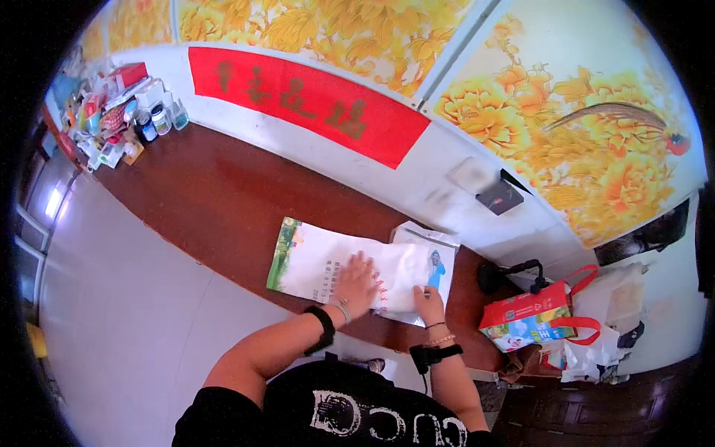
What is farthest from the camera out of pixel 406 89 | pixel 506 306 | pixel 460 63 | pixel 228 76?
pixel 506 306

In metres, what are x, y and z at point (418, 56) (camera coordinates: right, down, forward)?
(0.079, -0.272, 0.253)

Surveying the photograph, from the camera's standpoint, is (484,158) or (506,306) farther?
(506,306)

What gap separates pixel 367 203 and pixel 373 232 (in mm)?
96

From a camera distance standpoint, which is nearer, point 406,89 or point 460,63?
point 460,63

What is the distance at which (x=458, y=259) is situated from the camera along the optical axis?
70.6cm

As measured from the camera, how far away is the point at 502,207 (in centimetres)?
48.3

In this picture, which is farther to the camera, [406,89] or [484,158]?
[484,158]

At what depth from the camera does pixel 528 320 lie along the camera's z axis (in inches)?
18.02

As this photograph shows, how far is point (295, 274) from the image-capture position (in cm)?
50.0

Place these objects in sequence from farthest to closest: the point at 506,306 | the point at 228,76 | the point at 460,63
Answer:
the point at 506,306, the point at 228,76, the point at 460,63

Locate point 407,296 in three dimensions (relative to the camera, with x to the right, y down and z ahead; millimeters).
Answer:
(101, 135, 528)

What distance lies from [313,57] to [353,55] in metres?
0.078

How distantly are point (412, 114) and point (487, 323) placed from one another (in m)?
0.575

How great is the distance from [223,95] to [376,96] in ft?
1.374

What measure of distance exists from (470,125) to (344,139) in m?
0.279

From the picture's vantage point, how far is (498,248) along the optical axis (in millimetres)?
634

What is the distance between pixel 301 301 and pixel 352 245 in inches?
7.19

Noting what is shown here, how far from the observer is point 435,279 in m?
0.580

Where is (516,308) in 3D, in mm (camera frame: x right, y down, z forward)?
(408, 184, 498)

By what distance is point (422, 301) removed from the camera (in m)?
0.497

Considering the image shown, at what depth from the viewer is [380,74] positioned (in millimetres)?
302

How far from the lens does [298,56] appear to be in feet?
0.994
